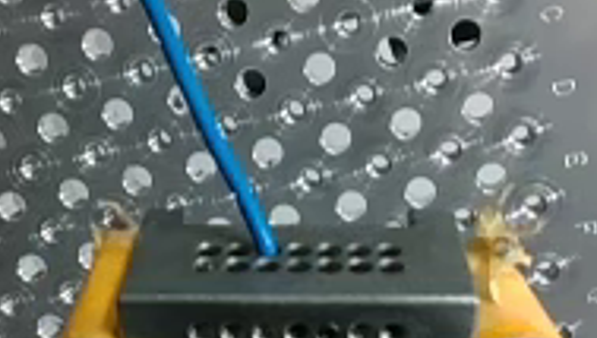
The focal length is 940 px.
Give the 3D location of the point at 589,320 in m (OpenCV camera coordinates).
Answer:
(0.083, 0.043, 0.270)

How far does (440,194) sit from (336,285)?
0.519ft

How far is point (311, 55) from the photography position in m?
0.262

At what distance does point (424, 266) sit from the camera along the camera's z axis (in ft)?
0.384

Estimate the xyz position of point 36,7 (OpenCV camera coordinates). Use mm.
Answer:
(-74, -45, 268)

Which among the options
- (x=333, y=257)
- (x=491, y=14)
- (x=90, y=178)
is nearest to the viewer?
(x=333, y=257)

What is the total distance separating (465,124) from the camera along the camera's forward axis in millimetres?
261

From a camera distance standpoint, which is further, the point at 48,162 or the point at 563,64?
the point at 48,162

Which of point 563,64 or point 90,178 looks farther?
point 90,178

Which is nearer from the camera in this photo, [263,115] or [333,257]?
[333,257]

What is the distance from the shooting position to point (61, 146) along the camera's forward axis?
27.7cm

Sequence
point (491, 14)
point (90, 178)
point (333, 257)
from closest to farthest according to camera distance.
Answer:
point (333, 257) < point (491, 14) < point (90, 178)

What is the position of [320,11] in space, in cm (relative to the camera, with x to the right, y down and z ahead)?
(0.6, -4.3, 25.9)

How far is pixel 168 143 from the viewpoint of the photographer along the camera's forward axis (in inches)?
10.81

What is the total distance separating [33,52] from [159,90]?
0.124 ft

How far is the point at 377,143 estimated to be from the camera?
0.266 meters

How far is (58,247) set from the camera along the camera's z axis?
0.285 meters

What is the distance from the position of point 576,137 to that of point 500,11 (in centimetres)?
4.0

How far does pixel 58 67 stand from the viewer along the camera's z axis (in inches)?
10.70

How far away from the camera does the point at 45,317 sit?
29.1cm

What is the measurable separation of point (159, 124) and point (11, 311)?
7.8 centimetres

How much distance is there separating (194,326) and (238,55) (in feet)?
0.524

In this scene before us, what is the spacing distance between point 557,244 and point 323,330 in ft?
0.550
